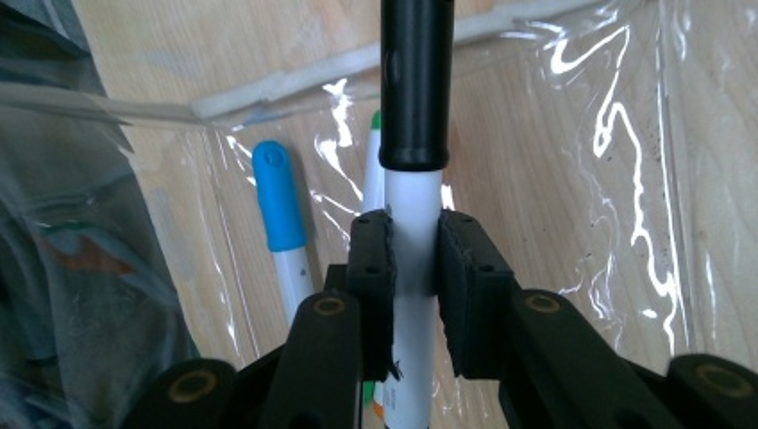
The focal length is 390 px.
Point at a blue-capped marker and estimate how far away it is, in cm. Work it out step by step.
Location: (272, 168)
Opposite edges: (267, 235), (302, 228)
Size in the image = √((302 - 267)² + (235 - 228)²) = 36 px
Actual size ≈ 1.5 cm
Depth = focal length × actual size / size in the image = 390 × 1.5 / 36 = 16.2 cm
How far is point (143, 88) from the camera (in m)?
0.182
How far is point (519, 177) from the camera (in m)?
0.163
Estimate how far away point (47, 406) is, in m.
0.195
